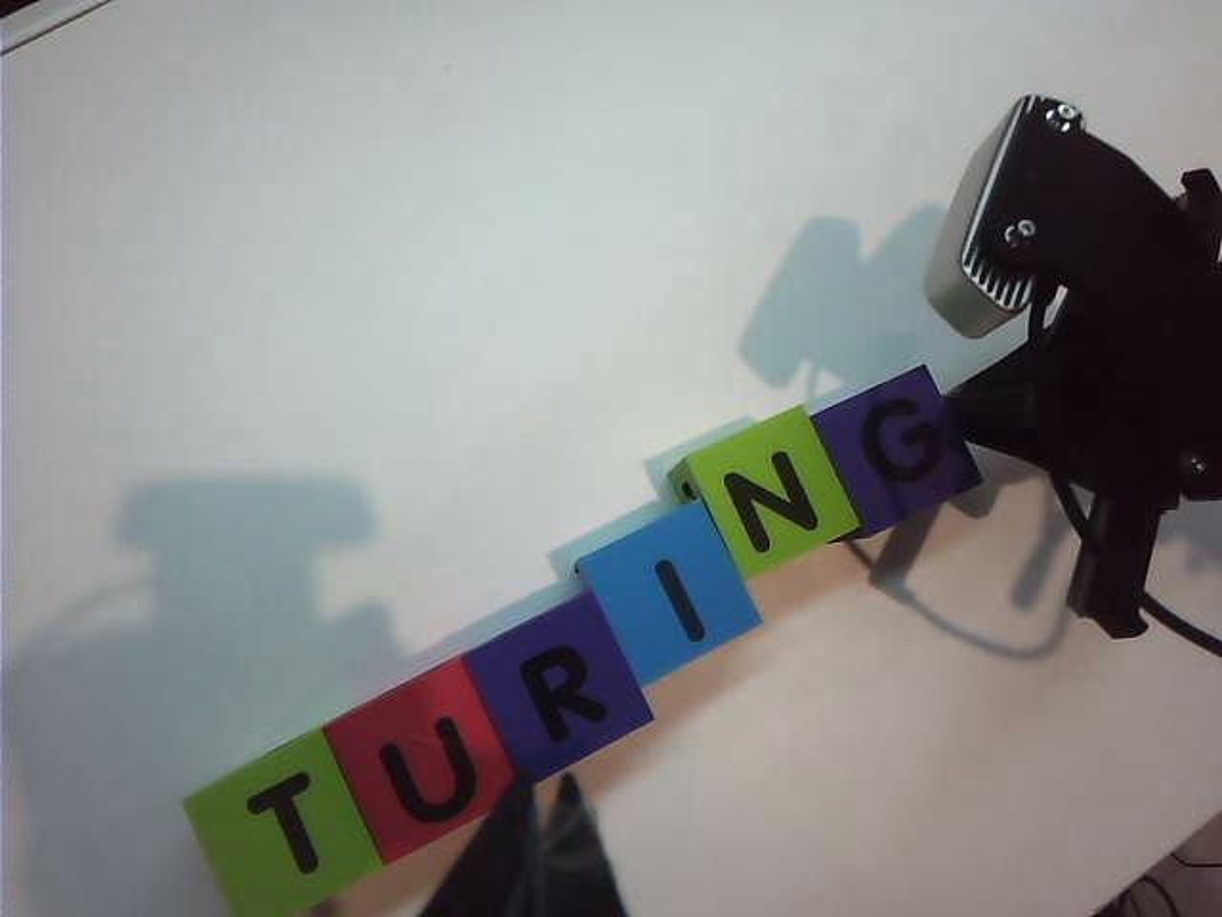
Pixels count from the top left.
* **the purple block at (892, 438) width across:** 2 inches
